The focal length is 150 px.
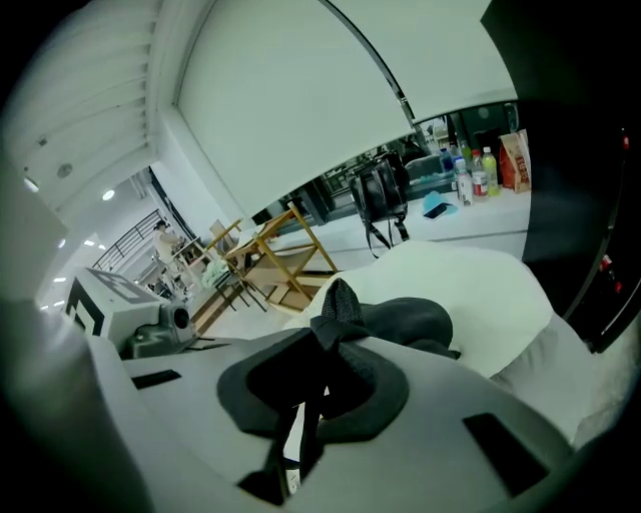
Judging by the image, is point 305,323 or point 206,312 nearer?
point 305,323

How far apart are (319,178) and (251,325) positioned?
1.392 metres

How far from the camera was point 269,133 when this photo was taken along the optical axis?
2.622 feet

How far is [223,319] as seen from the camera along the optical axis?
5.089 ft

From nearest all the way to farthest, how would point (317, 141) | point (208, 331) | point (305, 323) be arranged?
point (305, 323)
point (317, 141)
point (208, 331)

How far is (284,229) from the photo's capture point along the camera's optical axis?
1574 mm

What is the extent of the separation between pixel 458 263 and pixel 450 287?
6.4 cm

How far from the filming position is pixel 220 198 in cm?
138.7

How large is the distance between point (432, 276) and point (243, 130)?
135.1 cm

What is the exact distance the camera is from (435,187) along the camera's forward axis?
25.70 inches

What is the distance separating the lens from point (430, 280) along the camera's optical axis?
0.986 ft

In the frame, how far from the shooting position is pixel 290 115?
66.9 centimetres

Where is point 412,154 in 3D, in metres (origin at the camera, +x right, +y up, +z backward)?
(0.967, 1.022, -1.267)

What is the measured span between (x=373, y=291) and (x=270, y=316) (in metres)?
1.090

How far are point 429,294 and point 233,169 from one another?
1597 mm

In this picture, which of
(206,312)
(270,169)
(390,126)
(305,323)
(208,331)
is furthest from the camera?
(206,312)

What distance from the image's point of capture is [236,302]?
5.607 feet

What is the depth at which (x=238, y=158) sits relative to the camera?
105.9 centimetres

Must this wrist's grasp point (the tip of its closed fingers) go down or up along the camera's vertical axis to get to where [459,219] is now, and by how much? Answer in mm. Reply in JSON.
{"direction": "up", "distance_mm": 184}

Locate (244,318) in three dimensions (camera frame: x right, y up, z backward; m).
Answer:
(-0.742, -0.651, -1.375)

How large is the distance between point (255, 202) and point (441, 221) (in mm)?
1416

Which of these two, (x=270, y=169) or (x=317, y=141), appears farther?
(x=270, y=169)

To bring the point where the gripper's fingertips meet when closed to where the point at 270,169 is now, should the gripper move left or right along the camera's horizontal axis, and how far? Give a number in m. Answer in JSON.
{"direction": "left", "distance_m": 0.340}

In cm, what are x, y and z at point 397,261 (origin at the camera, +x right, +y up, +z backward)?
(21.9, -2.1, -39.7)

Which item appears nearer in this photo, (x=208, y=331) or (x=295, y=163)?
(x=295, y=163)

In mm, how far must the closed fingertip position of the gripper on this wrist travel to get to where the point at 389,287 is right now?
318

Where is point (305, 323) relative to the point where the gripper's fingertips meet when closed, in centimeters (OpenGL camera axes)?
(-3.5, -17.6, -36.5)
